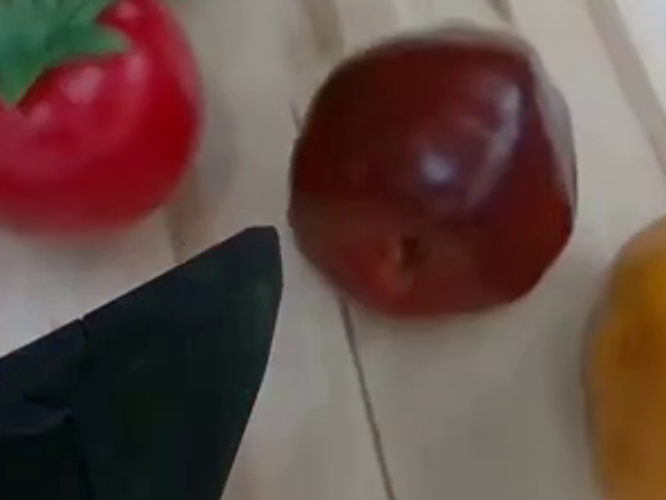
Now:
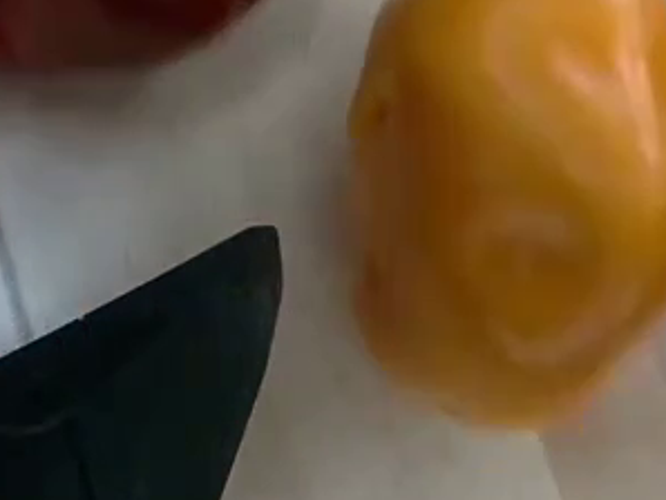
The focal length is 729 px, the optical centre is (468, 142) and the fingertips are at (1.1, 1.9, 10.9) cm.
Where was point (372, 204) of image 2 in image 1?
[618, 400]
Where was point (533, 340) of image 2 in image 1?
out of view
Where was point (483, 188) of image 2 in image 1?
out of view
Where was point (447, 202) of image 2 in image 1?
out of view
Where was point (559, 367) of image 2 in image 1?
out of view
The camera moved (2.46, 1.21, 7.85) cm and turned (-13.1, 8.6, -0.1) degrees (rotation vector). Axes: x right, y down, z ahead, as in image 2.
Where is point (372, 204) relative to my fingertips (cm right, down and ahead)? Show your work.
In image 1: (618, 400)
Lens distortion: small
Corrected for the turn = (618, 400) rotated by (13.1, -8.6, 0.1) degrees = (501, 221)
Shift in x = 501 - 372 = 129 px
Pixels from centre = 501 - 468 = 33 px
Depth = (focal length * move right - pixels from centre * move ahead) / shift = (729 * 2.46 - 33 * 7.85) / 129 = (1793.34 - 259.05) / 129 = 1534.29 / 129 = 11.9 cm
Right of the camera = (x - centre x) * depth / focal length = (372 - 468) * 11.9 / 729 = -1.6 cm
Down from the camera = (y - centre y) * depth / focal length = (204 - 142) * 11.9 / 729 = 1.0 cm
From the fingertips = (right, down, depth) - fingertips = (-1.6, 1.0, 11.9) - (1.1, 1.9, 10.9) = (-2.7, -0.9, 1.0) cm
Would the fingertips close on that exact spot? maybe
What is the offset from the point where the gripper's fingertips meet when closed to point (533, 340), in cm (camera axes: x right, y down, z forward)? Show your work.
In image 1: out of view, so can't triangulate
Depth by eye ~ 10.4 cm
Right of the camera = (x - centre x) * depth / focal length = (533 - 468) * 10.4 / 729 = 0.9 cm
Down from the camera = (y - centre y) * depth / focal length = (340 - 142) * 10.4 / 729 = 2.8 cm
From the fingertips = (right, down, depth) - fingertips = (0.9, 2.8, 10.4) - (1.1, 1.9, 10.9) = (-0.2, 0.9, -0.5) cm
Would the fingertips close on that exact spot? yes
